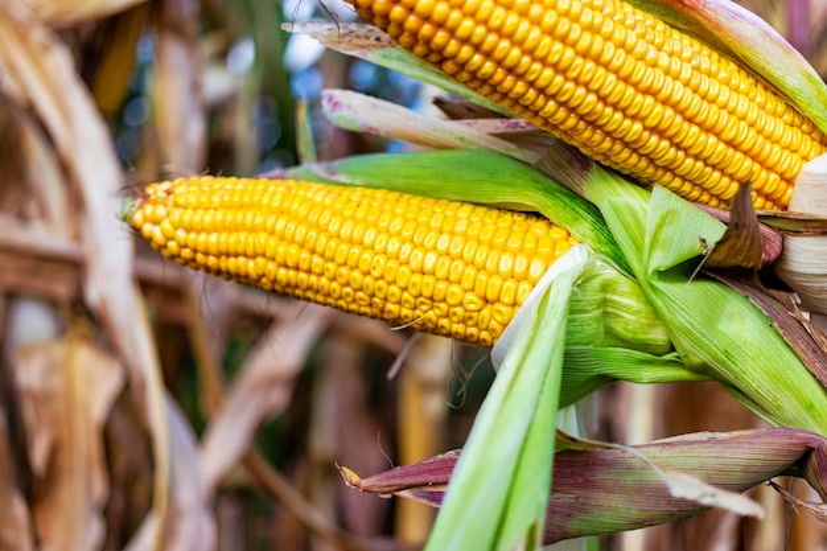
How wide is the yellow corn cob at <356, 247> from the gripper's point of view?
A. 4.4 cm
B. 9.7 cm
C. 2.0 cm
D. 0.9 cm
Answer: A.
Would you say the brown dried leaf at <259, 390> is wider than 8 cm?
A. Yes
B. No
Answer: B.
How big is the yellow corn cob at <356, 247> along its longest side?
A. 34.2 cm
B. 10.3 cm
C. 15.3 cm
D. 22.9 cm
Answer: C.
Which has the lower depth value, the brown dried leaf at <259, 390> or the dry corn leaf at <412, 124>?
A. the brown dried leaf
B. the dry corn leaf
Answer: B.
